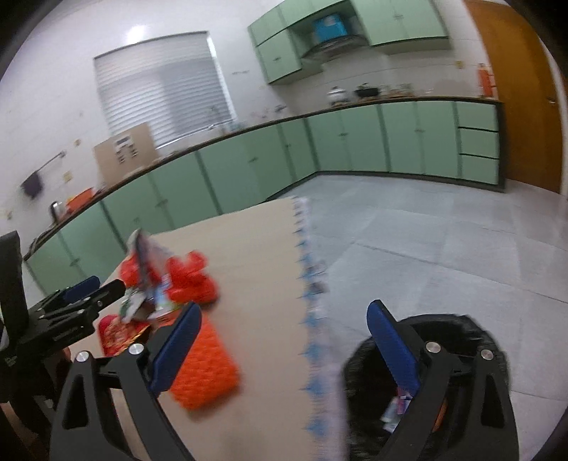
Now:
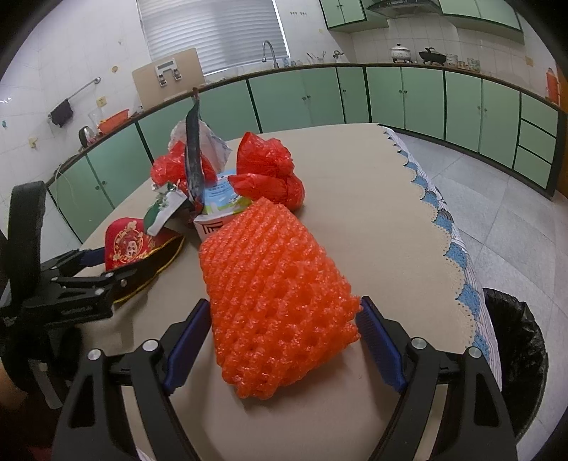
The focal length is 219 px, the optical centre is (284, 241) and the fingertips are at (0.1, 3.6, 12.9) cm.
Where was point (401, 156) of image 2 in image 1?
[296, 237]
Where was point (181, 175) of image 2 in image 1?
[139, 280]
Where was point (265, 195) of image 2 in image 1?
[187, 300]
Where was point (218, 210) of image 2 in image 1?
[164, 306]
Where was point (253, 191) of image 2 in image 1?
[180, 298]
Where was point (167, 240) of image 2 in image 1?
[142, 330]
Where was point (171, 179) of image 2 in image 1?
[133, 283]
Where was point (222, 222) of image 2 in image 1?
[166, 320]
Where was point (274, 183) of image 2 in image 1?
[191, 291]
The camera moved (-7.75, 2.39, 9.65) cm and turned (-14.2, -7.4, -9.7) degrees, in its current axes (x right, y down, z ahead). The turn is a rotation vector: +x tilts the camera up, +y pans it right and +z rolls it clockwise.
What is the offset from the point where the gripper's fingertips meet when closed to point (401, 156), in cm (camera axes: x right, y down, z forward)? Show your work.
Same point in image 1: (296, 237)
Lens distortion: too large to triangulate
Estimated depth ~ 24.9 cm
Right of the camera ~ 15.9 cm
Down from the camera ~ -11.6 cm
Offset = (right, down, depth) - fingertips = (15.9, -11.6, 24.9) - (0.1, 3.6, 12.9) = (15.8, -15.2, 12.0) cm
Between the fingers? no
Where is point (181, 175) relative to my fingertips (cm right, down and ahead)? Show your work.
Same point in image 1: (139, 280)
Lens distortion: too large to triangulate
Estimated depth ~ 22.2 cm
Right of the camera ~ -11.7 cm
Down from the camera ~ -7.6 cm
Offset = (right, down, depth) - fingertips = (-11.7, -7.6, 22.2) - (0.1, 3.6, 12.9) = (-11.8, -11.2, 9.3) cm
Between the fingers? no
